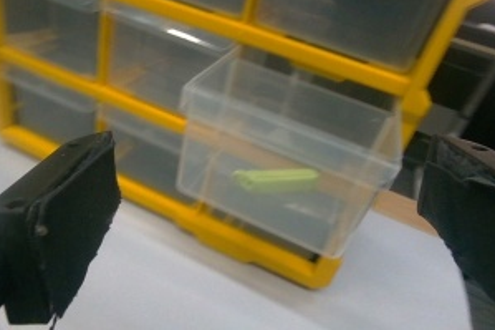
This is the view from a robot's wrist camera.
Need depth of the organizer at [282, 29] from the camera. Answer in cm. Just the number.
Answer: 25.7
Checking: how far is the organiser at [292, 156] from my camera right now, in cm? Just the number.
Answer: 19.4
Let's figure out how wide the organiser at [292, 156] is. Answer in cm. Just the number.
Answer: 10.9
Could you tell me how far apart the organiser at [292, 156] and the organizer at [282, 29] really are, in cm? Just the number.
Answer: 10.7
